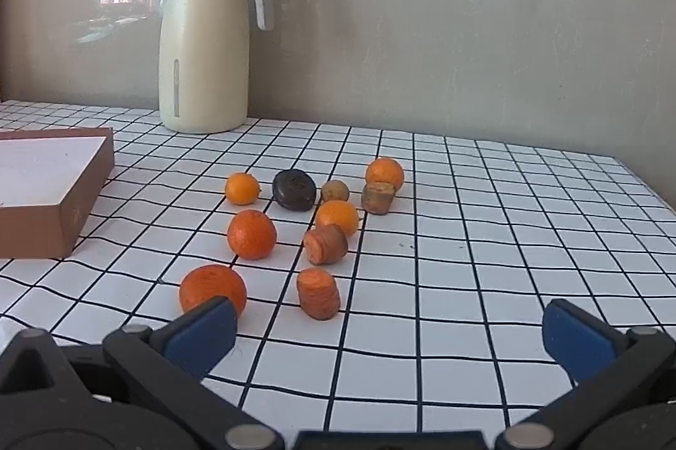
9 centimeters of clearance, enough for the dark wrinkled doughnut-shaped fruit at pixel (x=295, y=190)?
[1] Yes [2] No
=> [1]
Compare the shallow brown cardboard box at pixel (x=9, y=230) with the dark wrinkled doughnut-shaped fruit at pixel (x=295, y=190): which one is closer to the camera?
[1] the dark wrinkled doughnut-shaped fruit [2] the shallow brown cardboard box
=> [2]
